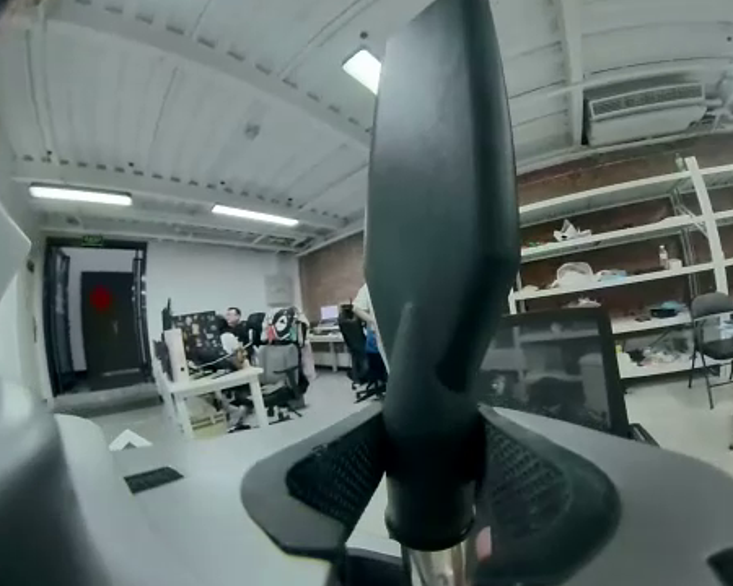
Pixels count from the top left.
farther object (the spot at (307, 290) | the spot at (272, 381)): The spot at (307, 290)
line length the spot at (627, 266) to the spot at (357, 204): 4.1 m
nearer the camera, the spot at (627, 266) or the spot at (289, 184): The spot at (627, 266)
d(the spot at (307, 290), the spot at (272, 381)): 3.7 m
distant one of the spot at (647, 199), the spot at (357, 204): The spot at (357, 204)
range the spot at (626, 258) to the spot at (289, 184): 4.5 m
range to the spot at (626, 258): 1.7 m
